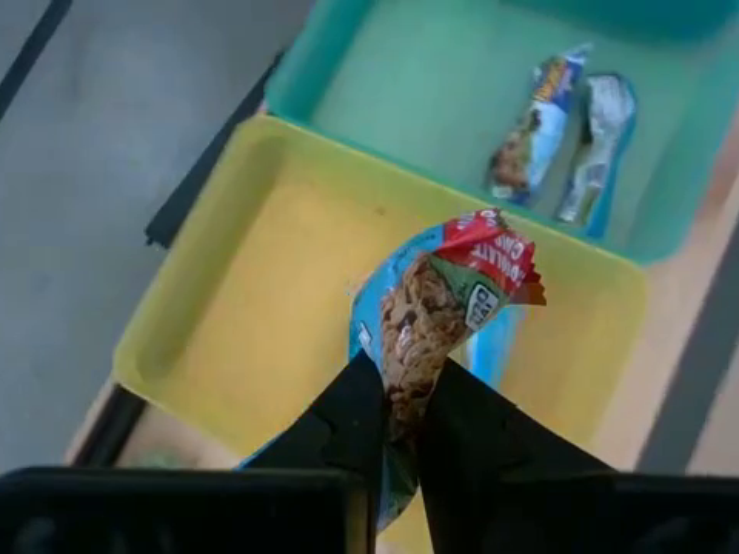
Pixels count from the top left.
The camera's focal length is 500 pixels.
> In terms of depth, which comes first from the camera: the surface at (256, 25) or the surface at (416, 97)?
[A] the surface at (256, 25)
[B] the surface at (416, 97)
[B]
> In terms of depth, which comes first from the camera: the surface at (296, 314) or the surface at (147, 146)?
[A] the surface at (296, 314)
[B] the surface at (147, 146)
[A]
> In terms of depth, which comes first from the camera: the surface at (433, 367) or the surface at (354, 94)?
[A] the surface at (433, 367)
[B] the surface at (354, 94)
[A]
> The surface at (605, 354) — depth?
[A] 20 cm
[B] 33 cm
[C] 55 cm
[B]
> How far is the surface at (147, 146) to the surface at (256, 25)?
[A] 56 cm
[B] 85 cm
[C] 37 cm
[C]
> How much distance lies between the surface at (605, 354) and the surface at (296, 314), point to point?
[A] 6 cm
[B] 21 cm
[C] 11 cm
[B]
